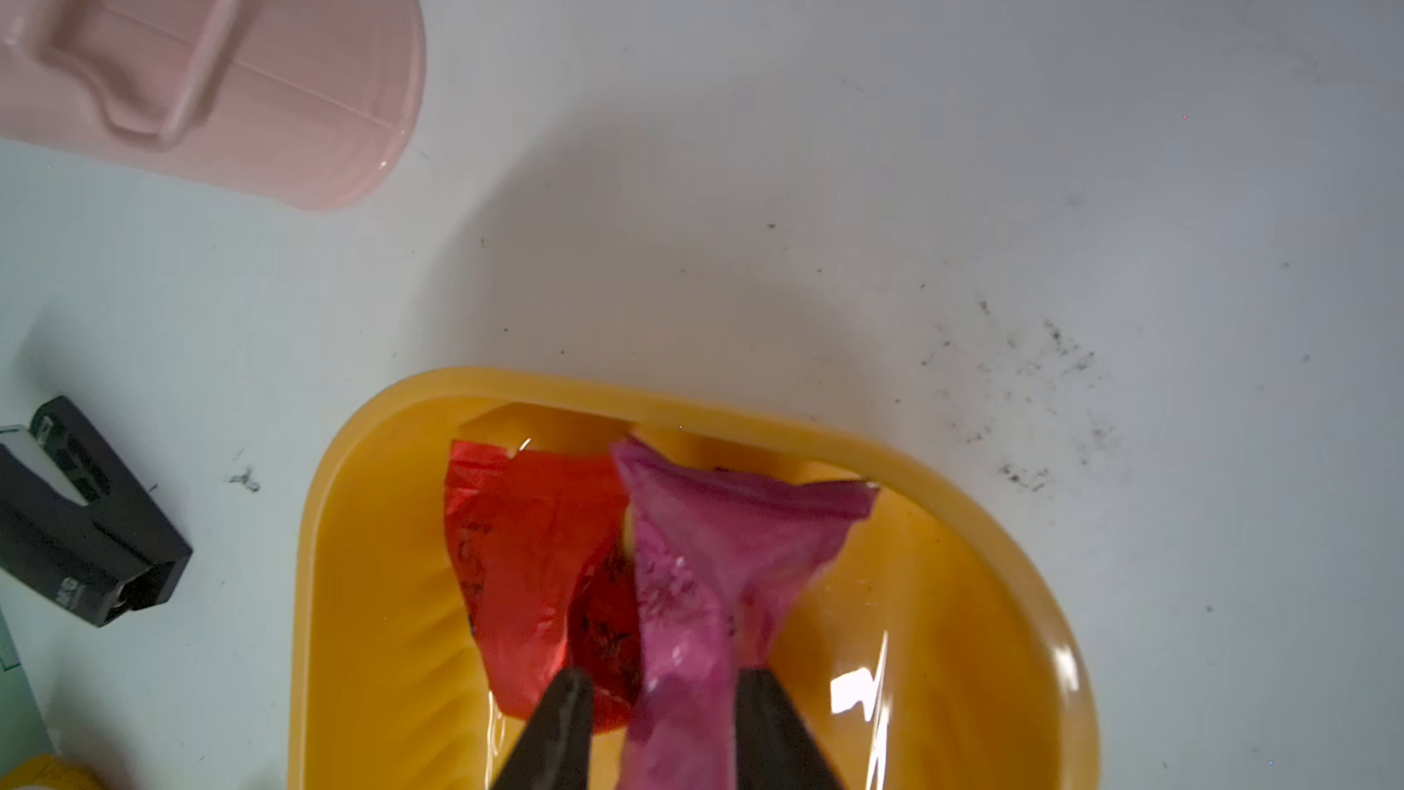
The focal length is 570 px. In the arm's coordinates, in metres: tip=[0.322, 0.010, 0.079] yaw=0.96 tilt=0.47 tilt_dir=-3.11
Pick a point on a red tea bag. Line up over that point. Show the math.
Red tea bag: pixel (531, 507)
Going straight down, the gripper lands at: (670, 664)
Error right in the image ≈ -0.038 m
Error up in the image ≈ 0.018 m
Image right, in the arm's axes = (cos(yaw), sin(yaw)) = (cos(0.96), sin(0.96)) = (0.574, 0.819)
Image up, in the arm's axes = (-sin(yaw), cos(yaw)) = (-0.819, 0.574)
Move = error right × image right + error up × image up = -0.038 × (0.574, 0.819) + 0.018 × (-0.819, 0.574) = (-0.037, -0.021) m
New position = tip + move = (0.322, 0.010) + (-0.037, -0.021) = (0.285, -0.011) m
Length of the move = √((-0.037)² + (-0.021)²) = 0.043 m
Already lined up (within 0.02 m)? 0.043 ≥ 0.02, so no
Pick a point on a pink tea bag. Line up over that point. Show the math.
Pink tea bag: pixel (735, 535)
Going straight down, the gripper lands at: (670, 664)
Error right in the image ≈ 0.011 m
Error up in the image ≈ 0.021 m
Image right, in the arm's axes = (cos(yaw), sin(yaw)) = (cos(0.96), sin(0.96)) = (0.574, 0.819)
Image up, in the arm's axes = (-sin(yaw), cos(yaw)) = (-0.819, 0.574)
Move = error right × image right + error up × image up = 0.011 × (0.574, 0.819) + 0.021 × (-0.819, 0.574) = (-0.011, 0.021) m
New position = tip + move = (0.322, 0.010) + (-0.011, 0.021) = (0.311, 0.031) m
Length of the move = √((-0.011)² + 0.021²) = 0.024 m
Already lined up (within 0.02 m)? 0.024 ≥ 0.02, so no
